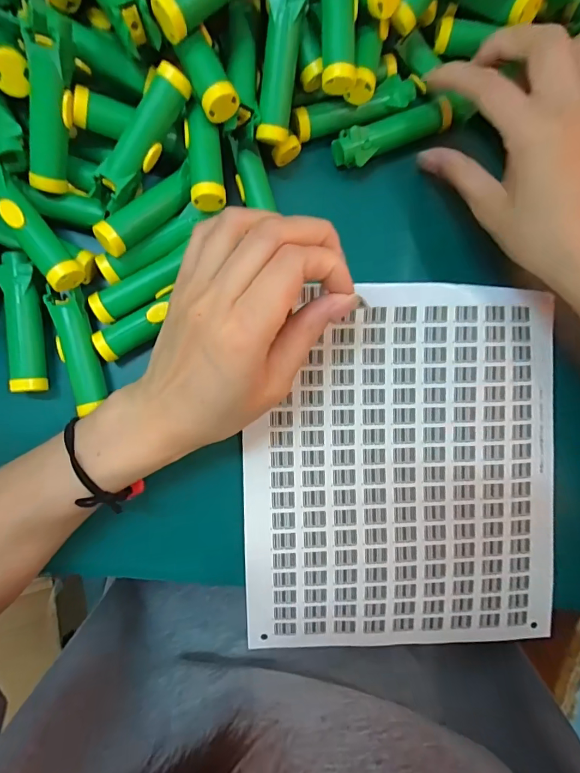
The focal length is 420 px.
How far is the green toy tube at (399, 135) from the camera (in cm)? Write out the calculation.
Endpoints: (333, 158), (451, 105)
True span ≈ 8.4 cm
Span in pixels = √((451 - 333)² + (158 - 105)²) = 129 px
Distance = focal length × true span / span in pixels = 420 × 8.4 / 129 = 27.3 cm
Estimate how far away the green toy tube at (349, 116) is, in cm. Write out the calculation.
Endpoints: (294, 127), (415, 87)
True span ≈ 8.3 cm
Span in pixels = √((415 - 294)² + (127 - 87)²) = 127 px
Distance = focal length × true span / span in pixels = 420 × 8.3 / 127 = 27.4 cm
